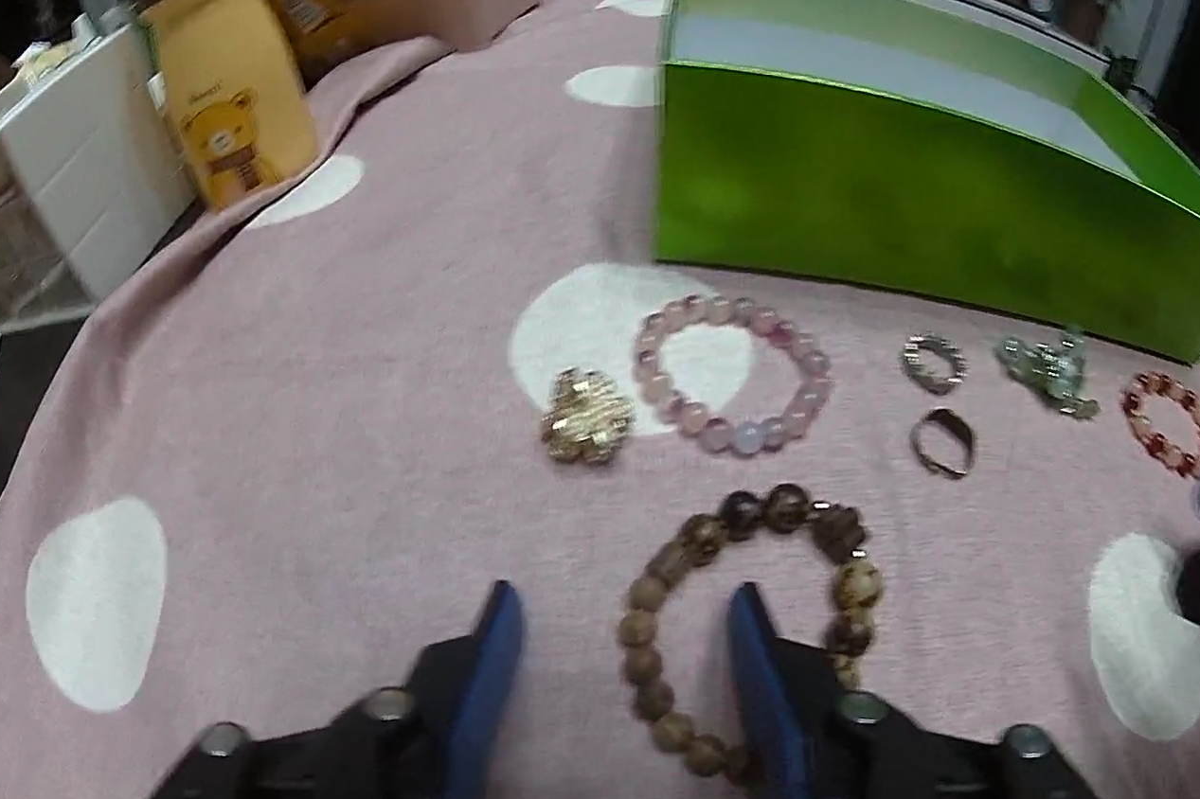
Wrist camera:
### Would you mind estimating how wide the gold flower brooch at pixel (585, 417) is in cm? No need to be exact. Digits only.
2

### Q: distance between the yellow bear bag at pixel (230, 105) and the gold flower brooch at pixel (585, 417) in cm? No need to be exact. Digits only.
23

